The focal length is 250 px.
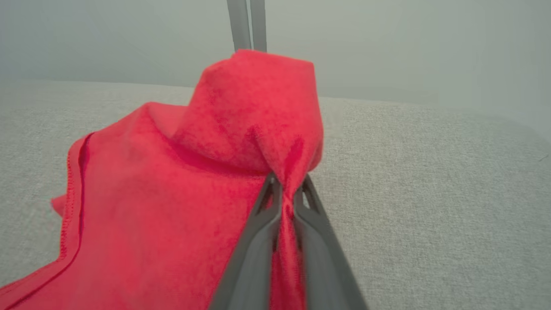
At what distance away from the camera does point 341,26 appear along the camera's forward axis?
499 millimetres

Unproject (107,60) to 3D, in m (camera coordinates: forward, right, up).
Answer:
(0.619, -0.417, 0.237)

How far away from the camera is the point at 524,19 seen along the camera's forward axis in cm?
43.9

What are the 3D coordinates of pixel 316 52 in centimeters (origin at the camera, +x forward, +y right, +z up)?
(54.4, 9.2, 22.4)

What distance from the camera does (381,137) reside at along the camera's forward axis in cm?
27.2

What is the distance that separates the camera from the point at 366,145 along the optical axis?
0.864ft

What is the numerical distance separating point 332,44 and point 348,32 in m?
0.038

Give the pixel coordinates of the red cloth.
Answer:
(198,188)

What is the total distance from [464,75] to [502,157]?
37.2 cm

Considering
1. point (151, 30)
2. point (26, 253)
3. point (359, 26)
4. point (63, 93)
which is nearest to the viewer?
point (26, 253)

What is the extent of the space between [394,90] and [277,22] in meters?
0.313

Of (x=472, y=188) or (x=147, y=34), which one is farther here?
(x=147, y=34)

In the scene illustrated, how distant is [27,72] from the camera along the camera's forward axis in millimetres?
672

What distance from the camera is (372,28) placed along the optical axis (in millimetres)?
493

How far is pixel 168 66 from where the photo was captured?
616mm

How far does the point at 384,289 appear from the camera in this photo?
0.171 metres

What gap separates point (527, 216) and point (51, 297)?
0.379 meters

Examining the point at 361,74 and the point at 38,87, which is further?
the point at 361,74
